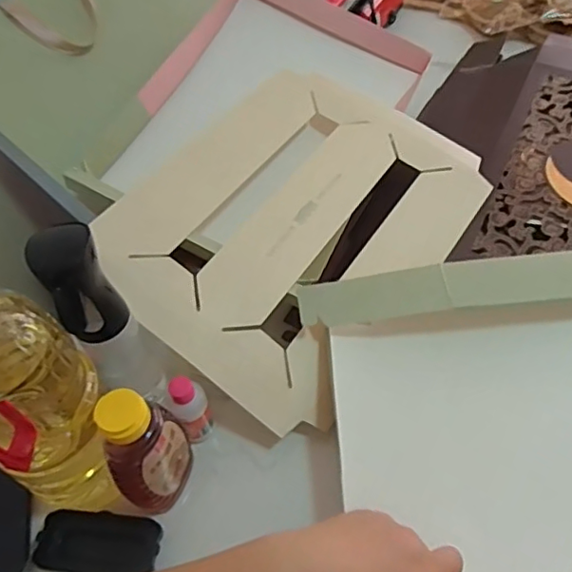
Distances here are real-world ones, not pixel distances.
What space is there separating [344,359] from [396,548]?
22.3 cm

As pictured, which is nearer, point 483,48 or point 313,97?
point 313,97

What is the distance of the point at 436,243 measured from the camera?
2.155 ft

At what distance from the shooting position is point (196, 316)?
560 millimetres

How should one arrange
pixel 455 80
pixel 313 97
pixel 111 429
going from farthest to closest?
pixel 455 80
pixel 313 97
pixel 111 429

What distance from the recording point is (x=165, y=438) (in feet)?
1.614

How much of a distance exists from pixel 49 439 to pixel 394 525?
302 mm

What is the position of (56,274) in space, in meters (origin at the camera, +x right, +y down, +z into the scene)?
(-0.177, -0.009, 0.438)

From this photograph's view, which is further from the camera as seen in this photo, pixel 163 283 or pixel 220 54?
pixel 220 54

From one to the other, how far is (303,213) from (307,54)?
271mm

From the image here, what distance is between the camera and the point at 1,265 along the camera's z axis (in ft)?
2.462

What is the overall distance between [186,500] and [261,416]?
0.352 feet

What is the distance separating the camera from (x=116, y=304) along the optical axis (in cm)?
48.6

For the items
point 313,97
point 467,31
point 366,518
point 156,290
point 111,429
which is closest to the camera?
point 366,518

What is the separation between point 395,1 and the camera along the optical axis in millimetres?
1025

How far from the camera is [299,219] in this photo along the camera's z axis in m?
0.629

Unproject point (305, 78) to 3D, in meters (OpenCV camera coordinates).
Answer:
(0.026, -0.274, 0.750)

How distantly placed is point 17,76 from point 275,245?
14.77 inches

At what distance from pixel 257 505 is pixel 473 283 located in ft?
0.997

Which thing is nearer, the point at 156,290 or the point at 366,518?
the point at 366,518

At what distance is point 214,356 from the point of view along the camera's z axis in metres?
0.558

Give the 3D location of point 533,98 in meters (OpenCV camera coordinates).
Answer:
(0.342, -0.259, 0.785)

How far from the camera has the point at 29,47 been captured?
2.207ft
